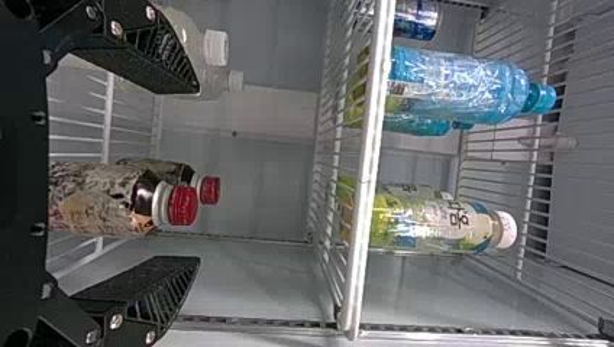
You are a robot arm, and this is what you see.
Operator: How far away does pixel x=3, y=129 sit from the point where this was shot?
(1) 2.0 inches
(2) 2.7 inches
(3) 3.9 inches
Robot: (2) 2.7 inches
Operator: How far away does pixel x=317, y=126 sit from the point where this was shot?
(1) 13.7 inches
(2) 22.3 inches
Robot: (2) 22.3 inches
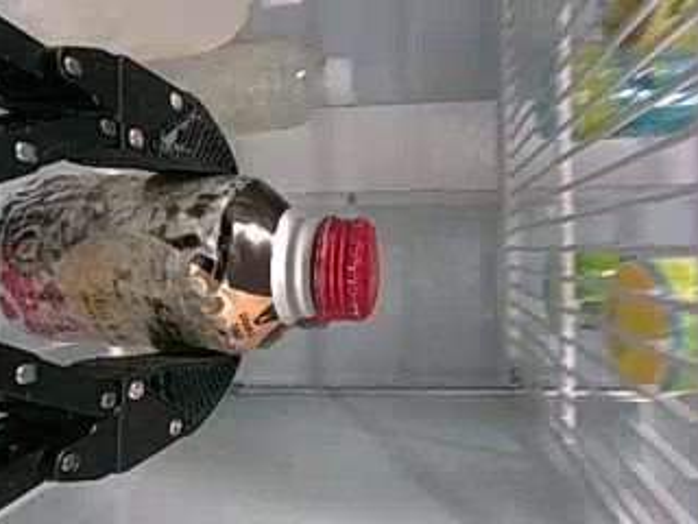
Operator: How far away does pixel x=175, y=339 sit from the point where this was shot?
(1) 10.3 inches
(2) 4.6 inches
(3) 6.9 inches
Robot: (3) 6.9 inches
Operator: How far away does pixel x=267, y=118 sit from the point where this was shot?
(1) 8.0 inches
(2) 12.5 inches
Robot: (2) 12.5 inches
